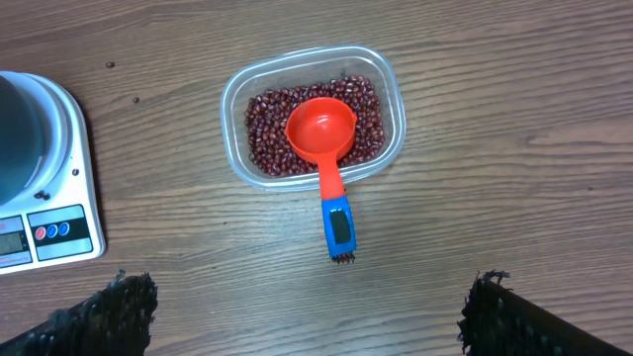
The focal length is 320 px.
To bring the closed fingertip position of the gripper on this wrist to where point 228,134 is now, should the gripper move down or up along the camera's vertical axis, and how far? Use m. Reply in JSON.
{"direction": "up", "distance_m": 0.072}

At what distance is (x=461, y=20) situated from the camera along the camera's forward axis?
34.4cm

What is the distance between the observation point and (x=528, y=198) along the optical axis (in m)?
0.328

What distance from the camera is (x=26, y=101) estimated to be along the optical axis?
0.318 m

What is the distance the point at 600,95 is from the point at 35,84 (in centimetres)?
59.5

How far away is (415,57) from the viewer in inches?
13.63

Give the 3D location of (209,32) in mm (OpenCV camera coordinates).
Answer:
(-121, -167, 369)

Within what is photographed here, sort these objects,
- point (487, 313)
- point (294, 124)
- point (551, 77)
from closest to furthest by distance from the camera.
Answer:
1. point (487, 313)
2. point (294, 124)
3. point (551, 77)

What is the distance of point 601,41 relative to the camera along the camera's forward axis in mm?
329

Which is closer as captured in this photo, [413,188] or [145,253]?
[413,188]

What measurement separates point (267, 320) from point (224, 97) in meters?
0.237

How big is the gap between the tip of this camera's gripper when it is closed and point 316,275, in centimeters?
26.0

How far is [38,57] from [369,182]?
42.6 centimetres

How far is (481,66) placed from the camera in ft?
1.114

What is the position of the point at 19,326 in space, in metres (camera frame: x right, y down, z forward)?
(-0.344, 0.176, 0.373)

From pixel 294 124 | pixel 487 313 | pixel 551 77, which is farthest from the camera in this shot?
pixel 551 77

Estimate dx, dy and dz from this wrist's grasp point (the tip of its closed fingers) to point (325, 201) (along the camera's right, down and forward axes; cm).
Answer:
(1.0, -1.5, 16.8)

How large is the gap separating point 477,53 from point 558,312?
0.913 feet

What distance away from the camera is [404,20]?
13.76 inches

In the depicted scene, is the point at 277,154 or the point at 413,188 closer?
the point at 277,154

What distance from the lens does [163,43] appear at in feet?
1.227

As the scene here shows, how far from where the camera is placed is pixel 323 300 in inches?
13.49

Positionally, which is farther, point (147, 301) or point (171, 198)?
point (171, 198)

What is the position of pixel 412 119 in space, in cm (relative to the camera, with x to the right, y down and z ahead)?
(10.6, -6.1, 34.3)

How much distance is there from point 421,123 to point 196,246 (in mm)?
282

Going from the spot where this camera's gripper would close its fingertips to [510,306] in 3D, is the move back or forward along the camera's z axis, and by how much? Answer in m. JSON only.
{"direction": "back", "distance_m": 0.018}

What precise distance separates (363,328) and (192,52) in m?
0.361
